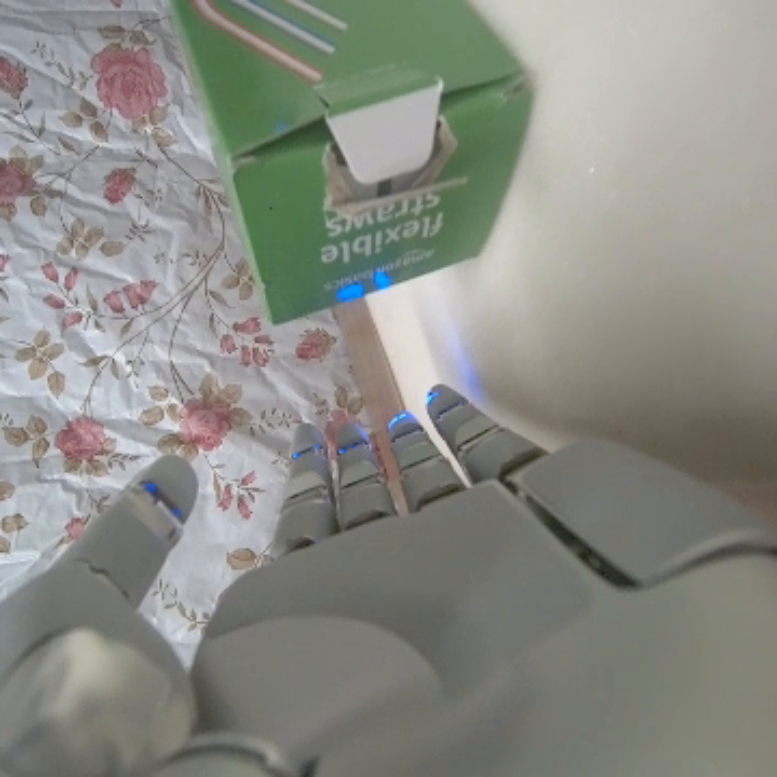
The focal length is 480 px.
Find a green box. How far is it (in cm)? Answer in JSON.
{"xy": [350, 85], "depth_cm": 9.5}
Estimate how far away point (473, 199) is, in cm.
11.3
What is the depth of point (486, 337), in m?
0.150
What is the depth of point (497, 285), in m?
0.134
